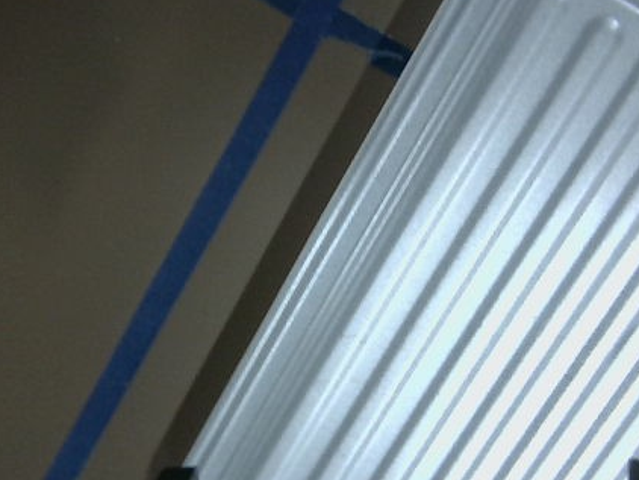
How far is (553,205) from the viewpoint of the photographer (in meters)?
0.219

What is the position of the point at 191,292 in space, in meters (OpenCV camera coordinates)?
(-0.041, 0.017, 0.229)

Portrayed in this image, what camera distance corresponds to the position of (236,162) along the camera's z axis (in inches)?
8.53

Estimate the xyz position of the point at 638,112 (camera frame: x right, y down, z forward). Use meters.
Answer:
(0.099, -0.039, 0.211)

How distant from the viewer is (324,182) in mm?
218

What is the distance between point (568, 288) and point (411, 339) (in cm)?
5.5

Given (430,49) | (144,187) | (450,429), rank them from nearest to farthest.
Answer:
(430,49) → (144,187) → (450,429)

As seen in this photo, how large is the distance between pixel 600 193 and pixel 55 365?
18.6 cm

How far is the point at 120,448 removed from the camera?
0.246 m

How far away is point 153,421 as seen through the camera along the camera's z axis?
0.243 m

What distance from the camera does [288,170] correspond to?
0.713ft

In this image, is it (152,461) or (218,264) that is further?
(152,461)

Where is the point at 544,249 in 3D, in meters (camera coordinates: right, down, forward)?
(0.073, 0.003, 0.224)

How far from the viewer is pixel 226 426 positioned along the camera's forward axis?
0.241 m

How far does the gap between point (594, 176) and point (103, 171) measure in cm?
15.3

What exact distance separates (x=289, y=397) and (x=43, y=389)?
82 millimetres

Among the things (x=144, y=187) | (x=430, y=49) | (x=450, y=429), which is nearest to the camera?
(x=430, y=49)

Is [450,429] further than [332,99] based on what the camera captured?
Yes

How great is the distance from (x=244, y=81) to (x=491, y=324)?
11.2 centimetres

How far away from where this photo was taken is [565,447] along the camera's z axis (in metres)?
0.245

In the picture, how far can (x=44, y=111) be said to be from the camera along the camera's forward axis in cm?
21.2

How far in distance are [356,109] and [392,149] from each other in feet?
0.054
